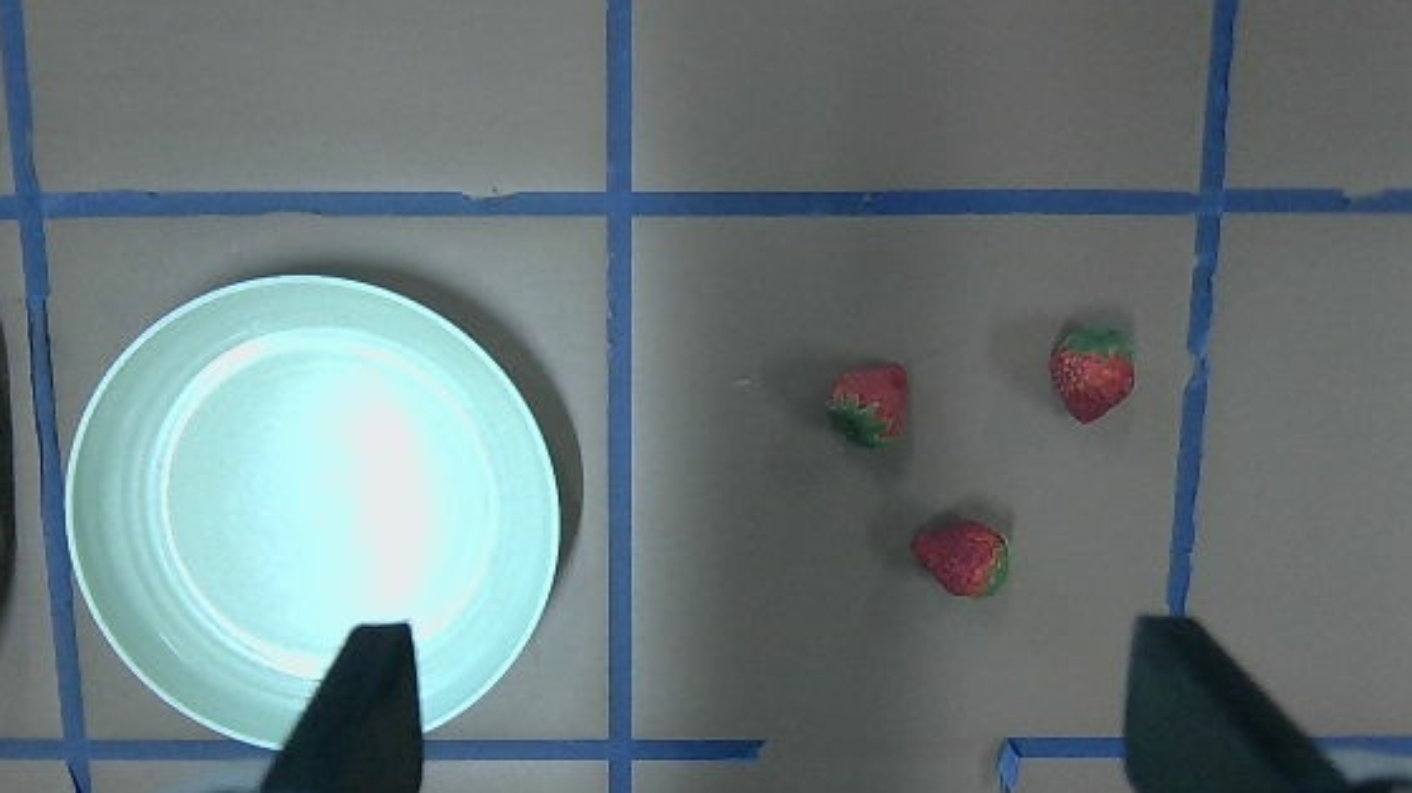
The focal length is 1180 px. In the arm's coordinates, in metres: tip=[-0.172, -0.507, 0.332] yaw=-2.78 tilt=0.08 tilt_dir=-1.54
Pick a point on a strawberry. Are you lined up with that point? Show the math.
Strawberry: at (1094, 362)
Going straight down, the gripper lands at: (712, 356)
Gap right in the image ≈ 0.147 m
Gap up in the image ≈ -0.001 m
Image right, in the arm's axes = (cos(yaw), sin(yaw)) = (cos(-2.78), sin(-2.78)) = (-0.935, -0.354)
Image up, in the arm's axes = (-sin(yaw), cos(yaw)) = (0.354, -0.935)
Move = gap right × image right + gap up × image up = 0.147 × (-0.935, -0.354) + (-0.001) × (0.354, -0.935) = (-0.138, -0.051) m
Target = tip + move = (-0.172, -0.507) + (-0.138, -0.051) = (-0.310, -0.558) m
Distance to move = √((-0.138)² + (-0.051)²) = 0.147 m
Lined up (within 0.02 m)? 0.147 ≥ 0.02, so no
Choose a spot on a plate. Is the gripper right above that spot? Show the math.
Plate: at (301, 460)
Going straight down, the gripper lands at: (712, 356)
Gap right in the image ≈ -0.170 m
Gap up in the image ≈ -0.039 m
Image right, in the arm's axes = (cos(yaw), sin(yaw)) = (cos(-2.78), sin(-2.78)) = (-0.935, -0.354)
Image up, in the arm's axes = (-sin(yaw), cos(yaw)) = (0.354, -0.935)
Move = gap right × image right + gap up × image up = -0.170 × (-0.935, -0.354) + (-0.039) × (0.354, -0.935) = (0.145, 0.097) m
Target = tip + move = (-0.172, -0.507) + (0.145, 0.097) = (-0.027, -0.410) m
Distance to move = √(0.145² + 0.097²) = 0.174 m
Lined up (within 0.02 m)? 0.174 ≥ 0.02, so no
